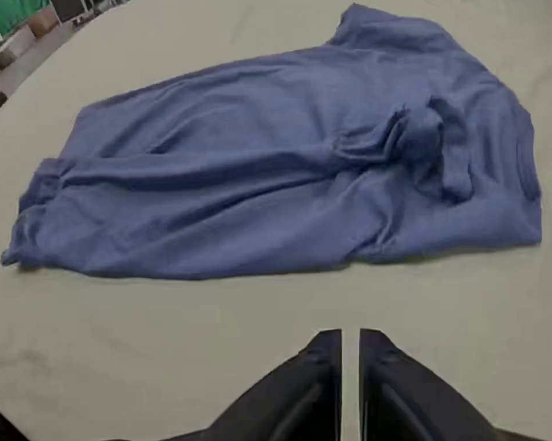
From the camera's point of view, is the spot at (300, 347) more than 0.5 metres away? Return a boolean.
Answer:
false
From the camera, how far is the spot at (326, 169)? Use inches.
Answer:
11.6 inches
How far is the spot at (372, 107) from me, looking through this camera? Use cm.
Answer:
34.5 centimetres
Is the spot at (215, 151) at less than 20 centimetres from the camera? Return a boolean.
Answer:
false
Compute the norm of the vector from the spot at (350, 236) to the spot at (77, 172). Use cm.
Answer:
38.7 centimetres
